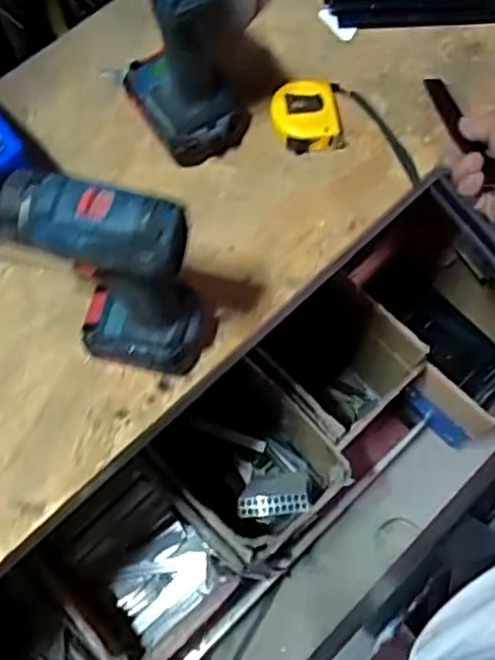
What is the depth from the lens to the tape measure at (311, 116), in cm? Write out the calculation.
Edge pixels: (306, 78), (306, 153)
True size parallel to the image plane ≈ 7.1 cm
Apparent size = 153 − 78 = 75 px
Focal length ≈ 680 px
Depth = focal length × true size ÷ apparent size = 680 × 7.1 ÷ 75 = 64.4 cm
